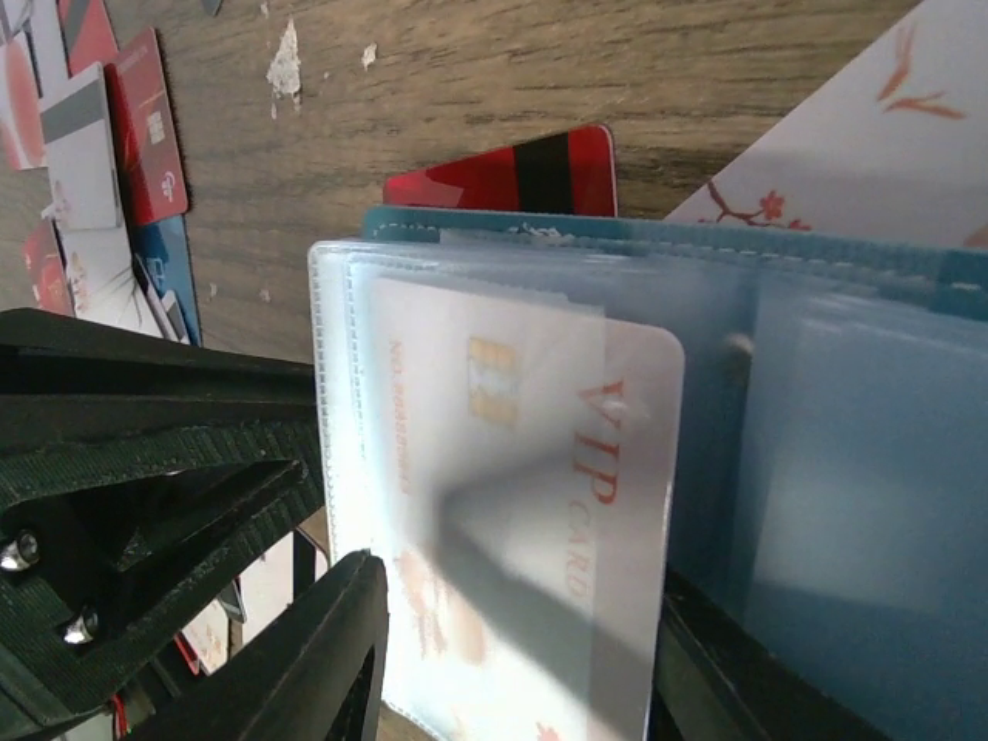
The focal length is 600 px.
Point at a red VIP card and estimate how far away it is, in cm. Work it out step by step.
Pixel: (152, 181)
Edge pixels: (126, 46), (159, 219)
Size in pixels = sqrt((159 - 126)**2 + (219 - 46)**2) = 176 px
Real size ~ 5.4 cm
Depth = focal length * real size / size in pixels = 600 * 5.4 / 176 = 18.4 cm
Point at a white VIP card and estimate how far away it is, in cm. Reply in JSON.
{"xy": [880, 155], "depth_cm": 6.7}
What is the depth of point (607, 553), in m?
0.075
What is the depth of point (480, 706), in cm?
10.0
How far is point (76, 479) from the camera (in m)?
0.100
